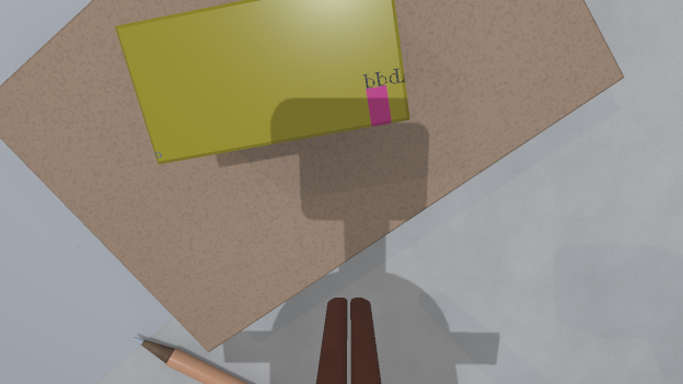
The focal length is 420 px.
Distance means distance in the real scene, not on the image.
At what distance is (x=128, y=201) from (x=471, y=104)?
126 millimetres

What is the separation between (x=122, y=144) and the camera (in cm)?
14.6

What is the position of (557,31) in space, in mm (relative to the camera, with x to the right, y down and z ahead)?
(69, -52, 133)

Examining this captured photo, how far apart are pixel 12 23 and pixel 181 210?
101 mm

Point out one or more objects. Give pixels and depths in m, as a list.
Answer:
- pen [195, 367]: 0.199 m
- box [265, 72]: 0.091 m

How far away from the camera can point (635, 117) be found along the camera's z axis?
17.1cm

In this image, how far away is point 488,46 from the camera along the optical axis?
0.135 m

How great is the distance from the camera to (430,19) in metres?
0.133

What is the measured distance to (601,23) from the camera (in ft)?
0.527

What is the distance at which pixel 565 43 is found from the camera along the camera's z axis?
0.134 meters

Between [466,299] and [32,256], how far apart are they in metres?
0.202

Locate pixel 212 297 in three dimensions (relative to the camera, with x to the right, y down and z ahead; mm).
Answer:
(-50, 41, 163)

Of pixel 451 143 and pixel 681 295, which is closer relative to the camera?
pixel 451 143

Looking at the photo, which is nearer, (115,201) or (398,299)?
(115,201)

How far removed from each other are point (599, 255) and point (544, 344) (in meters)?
0.051

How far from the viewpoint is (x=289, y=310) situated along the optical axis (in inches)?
7.82

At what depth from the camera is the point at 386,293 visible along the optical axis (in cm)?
19.6
